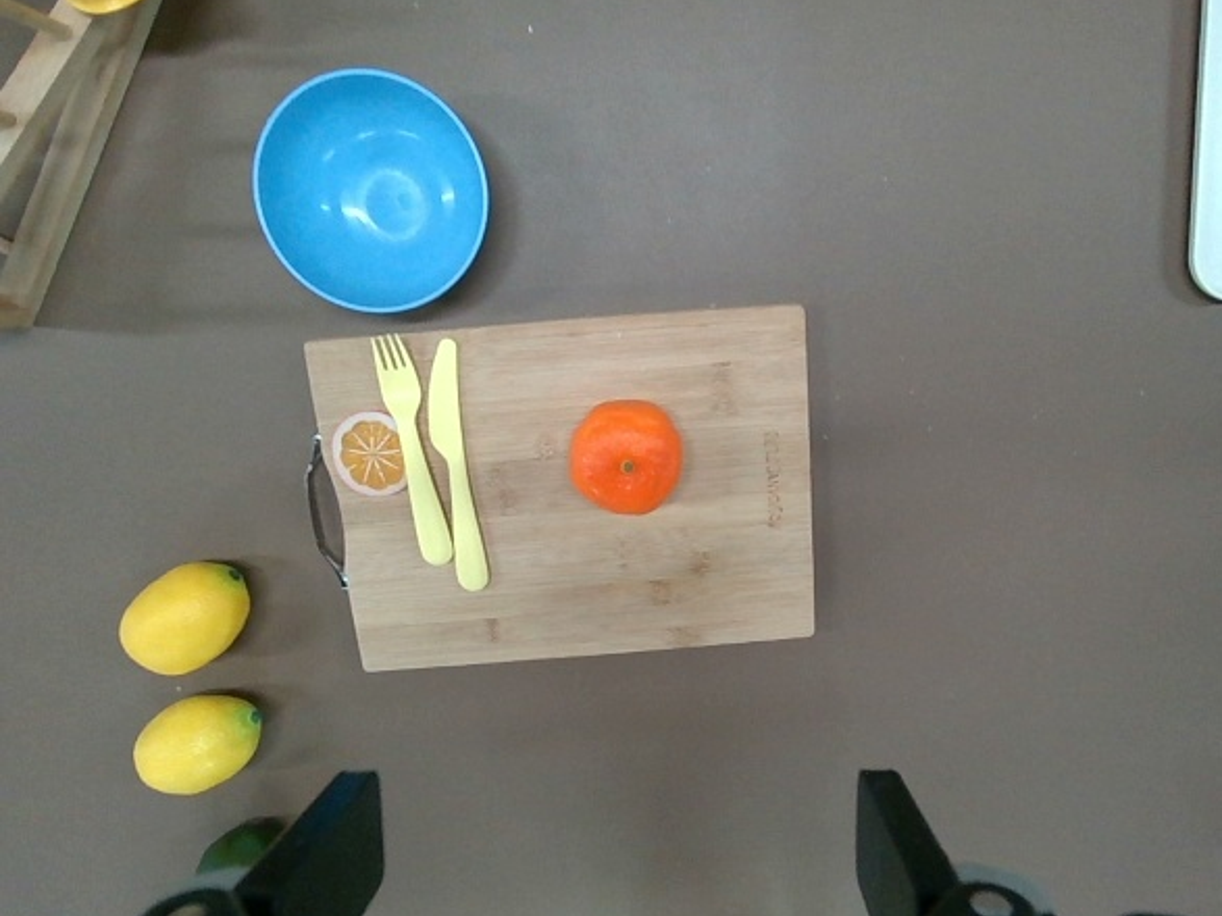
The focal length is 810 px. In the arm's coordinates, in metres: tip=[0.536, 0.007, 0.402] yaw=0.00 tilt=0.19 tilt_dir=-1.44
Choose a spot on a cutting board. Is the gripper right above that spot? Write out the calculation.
Cutting board: pixel (710, 569)
Where the gripper would land: (640, 433)
Gap right in the picture: about 0.046 m
Gap up in the picture: about -0.112 m
Picture right, in the arm's axes = (cos(yaw), sin(yaw)) = (cos(0.00), sin(0.00)) = (1.000, 0.000)
Picture up, in the arm's axes = (-sin(yaw), cos(yaw)) = (0.000, 1.000)
Move = gap right * picture right + gap up * picture up = 0.046 * (1.000, 0.000) + (-0.112) * (0.000, 1.000) = (0.046, -0.112) m
Goal = tip + move = (0.536, 0.007) + (0.046, -0.112) = (0.582, -0.105) m
Distance to move = sqrt(0.046^2 + (-0.112)^2) = 0.121 m
Lined up (within 0.02 m)? 0.121 >= 0.02, so no
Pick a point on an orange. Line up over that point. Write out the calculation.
Orange: pixel (627, 452)
Where the gripper would land: (640, 433)
Gap right in the picture: about -0.008 m
Gap up in the picture: about -0.011 m
Picture right, in the arm's axes = (cos(yaw), sin(yaw)) = (cos(0.00), sin(0.00)) = (1.000, 0.000)
Picture up, in the arm's axes = (-sin(yaw), cos(yaw)) = (0.000, 1.000)
Move = gap right * picture right + gap up * picture up = -0.008 * (1.000, 0.000) + (-0.011) * (0.000, 1.000) = (-0.008, -0.011) m
Goal = tip + move = (0.536, 0.007) + (-0.008, -0.011) = (0.528, -0.004) m
Distance to move = sqrt((-0.008)^2 + (-0.011)^2) = 0.014 m
Lined up before the move (within 0.02 m)? 0.014 < 0.02, so yes
